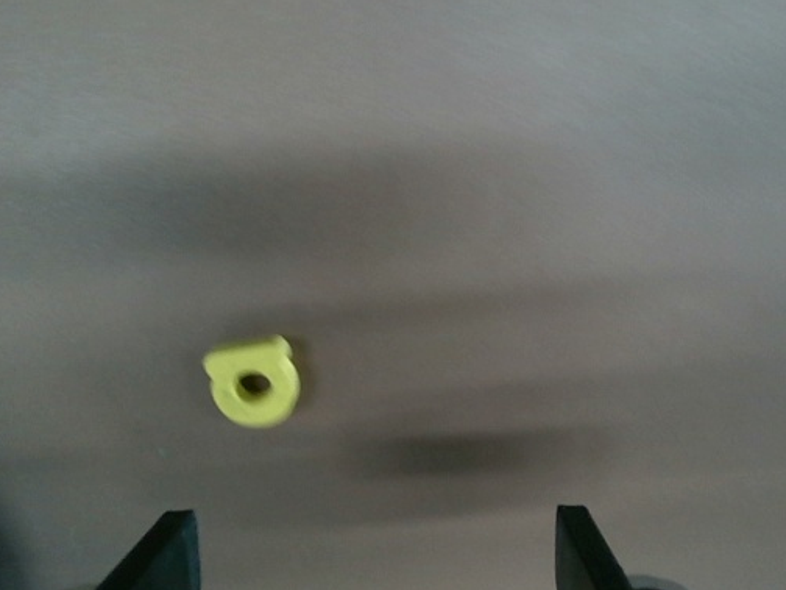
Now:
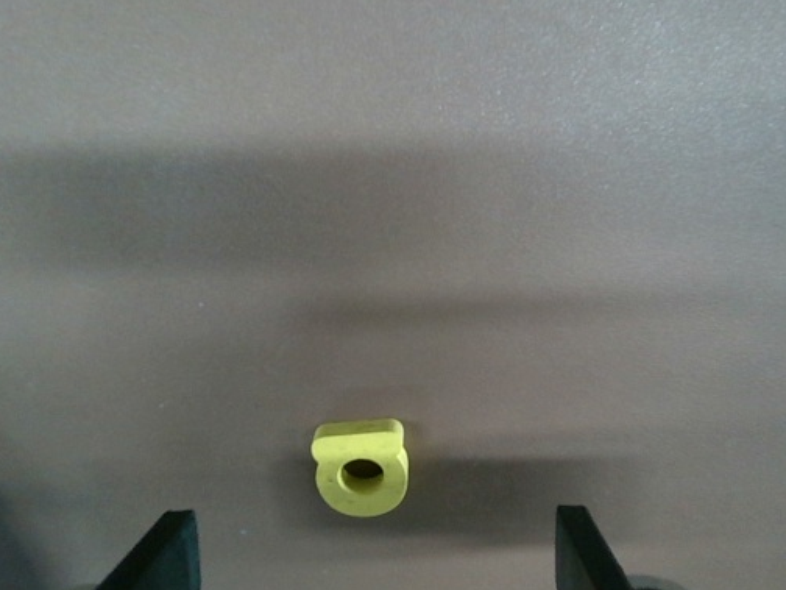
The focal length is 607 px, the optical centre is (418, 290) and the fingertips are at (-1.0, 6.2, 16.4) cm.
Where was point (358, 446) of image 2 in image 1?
[245, 360]
